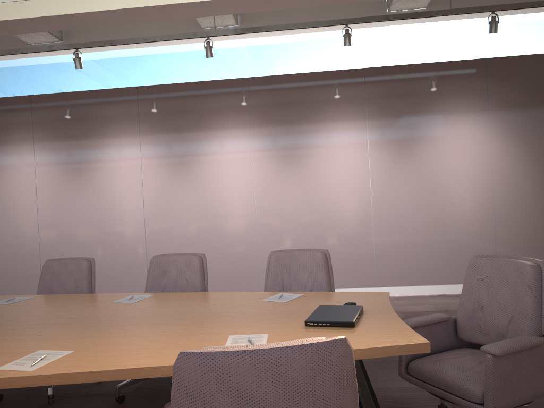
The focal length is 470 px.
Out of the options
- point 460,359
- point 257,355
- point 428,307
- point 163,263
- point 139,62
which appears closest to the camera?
point 257,355

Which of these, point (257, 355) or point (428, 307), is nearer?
point (257, 355)

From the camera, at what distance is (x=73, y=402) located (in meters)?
3.29

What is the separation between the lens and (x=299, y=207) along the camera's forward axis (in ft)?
20.8

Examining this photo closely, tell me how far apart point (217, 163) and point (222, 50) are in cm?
168

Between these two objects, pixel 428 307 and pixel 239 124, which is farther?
pixel 239 124

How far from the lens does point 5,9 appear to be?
2.45 metres

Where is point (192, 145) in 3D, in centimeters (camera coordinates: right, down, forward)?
(-110, -80, 647)

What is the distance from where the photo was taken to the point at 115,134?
6.57 m

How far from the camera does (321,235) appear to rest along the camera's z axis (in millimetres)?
6315

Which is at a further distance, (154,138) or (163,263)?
(154,138)

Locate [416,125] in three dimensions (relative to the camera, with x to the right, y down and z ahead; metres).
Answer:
(1.90, -1.03, 6.19)

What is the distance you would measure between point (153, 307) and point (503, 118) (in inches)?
207

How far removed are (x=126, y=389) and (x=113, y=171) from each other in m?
3.77

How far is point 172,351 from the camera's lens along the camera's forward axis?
1871 millimetres

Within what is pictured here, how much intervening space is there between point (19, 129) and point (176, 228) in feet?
8.78

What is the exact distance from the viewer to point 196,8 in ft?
13.8

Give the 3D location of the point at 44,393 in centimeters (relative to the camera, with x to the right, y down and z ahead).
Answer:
(-169, 141, 350)

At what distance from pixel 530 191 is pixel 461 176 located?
89 cm

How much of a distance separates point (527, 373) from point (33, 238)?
253 inches

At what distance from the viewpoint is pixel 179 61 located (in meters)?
6.81

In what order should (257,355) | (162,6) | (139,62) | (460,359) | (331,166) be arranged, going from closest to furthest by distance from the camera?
(257,355) → (460,359) → (162,6) → (331,166) → (139,62)

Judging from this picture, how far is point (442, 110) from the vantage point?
616 centimetres
